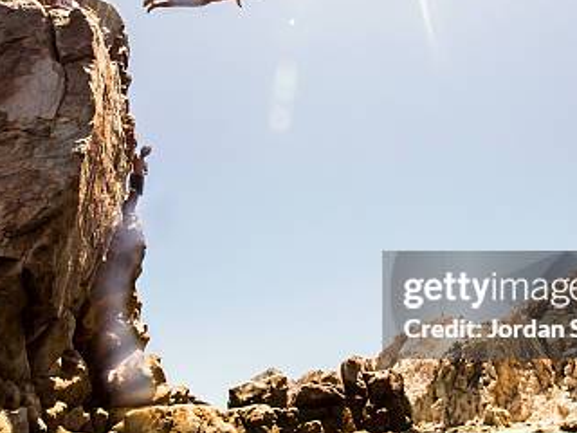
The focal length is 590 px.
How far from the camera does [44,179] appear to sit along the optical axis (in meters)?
21.5

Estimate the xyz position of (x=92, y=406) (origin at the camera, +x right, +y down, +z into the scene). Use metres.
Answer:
(-10.60, 10.22, 32.45)

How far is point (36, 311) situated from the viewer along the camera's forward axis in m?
22.6

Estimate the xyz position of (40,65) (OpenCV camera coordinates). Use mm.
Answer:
(-10533, -6417, 24615)

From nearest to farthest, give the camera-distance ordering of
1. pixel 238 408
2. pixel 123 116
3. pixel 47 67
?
pixel 47 67
pixel 123 116
pixel 238 408

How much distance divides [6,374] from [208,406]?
69.8ft

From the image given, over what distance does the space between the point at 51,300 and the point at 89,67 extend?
10.0 meters

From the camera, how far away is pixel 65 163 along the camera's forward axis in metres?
22.1

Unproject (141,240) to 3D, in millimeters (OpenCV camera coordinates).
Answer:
(-9669, 1534, 38813)

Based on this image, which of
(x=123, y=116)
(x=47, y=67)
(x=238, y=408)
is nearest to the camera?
(x=47, y=67)

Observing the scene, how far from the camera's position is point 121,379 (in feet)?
112

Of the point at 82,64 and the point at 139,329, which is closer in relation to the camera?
the point at 82,64

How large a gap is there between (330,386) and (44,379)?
2693cm

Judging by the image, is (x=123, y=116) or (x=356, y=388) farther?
(x=356, y=388)

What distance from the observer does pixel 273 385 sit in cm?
4826

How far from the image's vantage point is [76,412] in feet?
93.7

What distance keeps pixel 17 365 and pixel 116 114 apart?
1463 centimetres

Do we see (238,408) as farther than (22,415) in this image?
Yes

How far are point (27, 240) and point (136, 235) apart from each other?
16961 millimetres

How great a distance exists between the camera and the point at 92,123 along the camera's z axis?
78.0 feet

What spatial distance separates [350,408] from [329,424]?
10.3 ft

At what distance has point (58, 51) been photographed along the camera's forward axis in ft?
83.7

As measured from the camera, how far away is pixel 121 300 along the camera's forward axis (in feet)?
118
